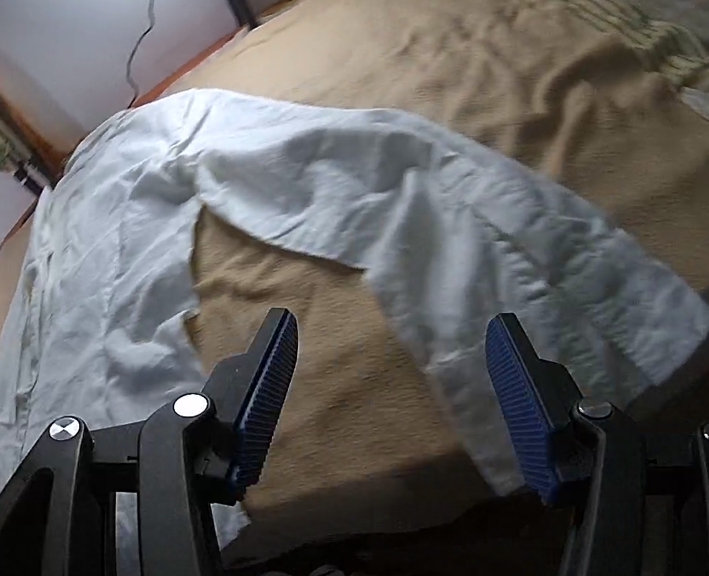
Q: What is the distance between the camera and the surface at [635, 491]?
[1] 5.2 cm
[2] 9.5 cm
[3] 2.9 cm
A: 1
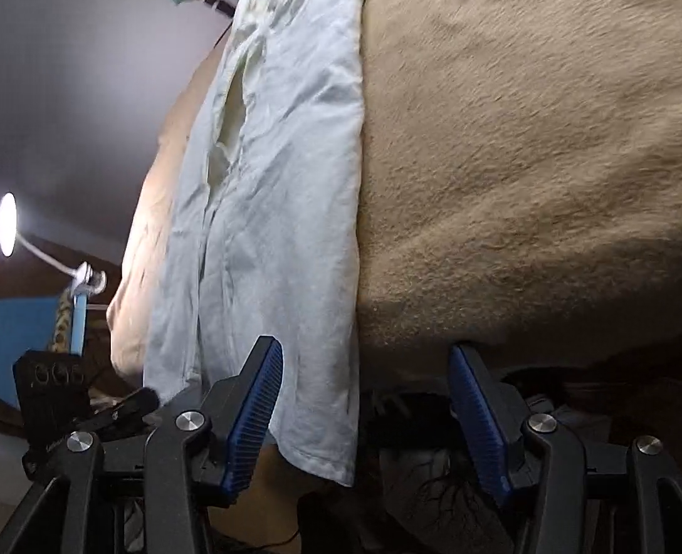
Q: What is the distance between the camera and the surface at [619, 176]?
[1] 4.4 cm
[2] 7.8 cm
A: 2
